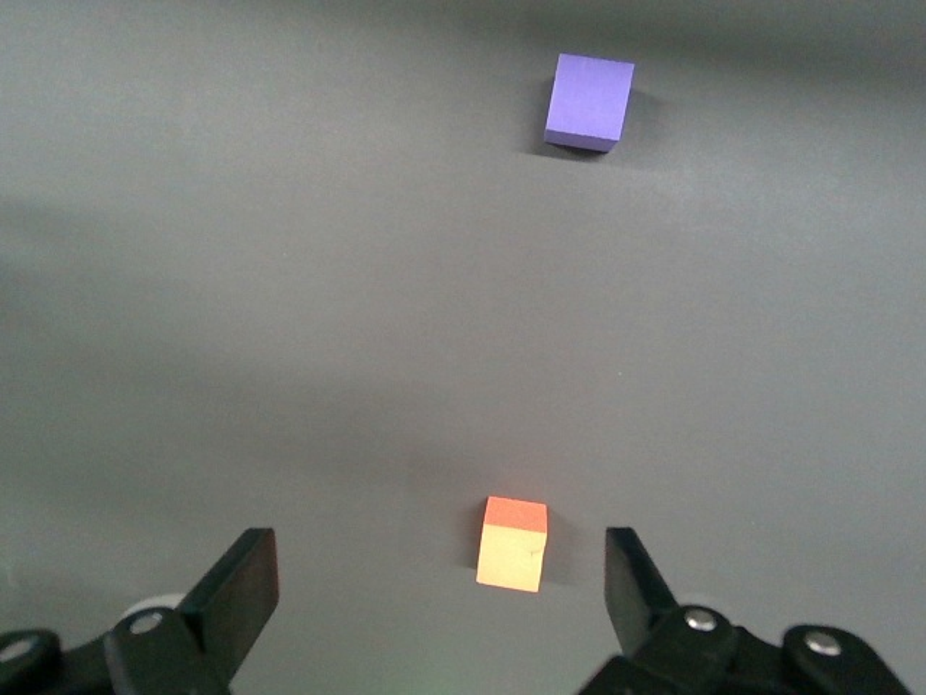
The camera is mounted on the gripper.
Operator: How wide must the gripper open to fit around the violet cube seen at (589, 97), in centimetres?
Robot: 5.9 cm
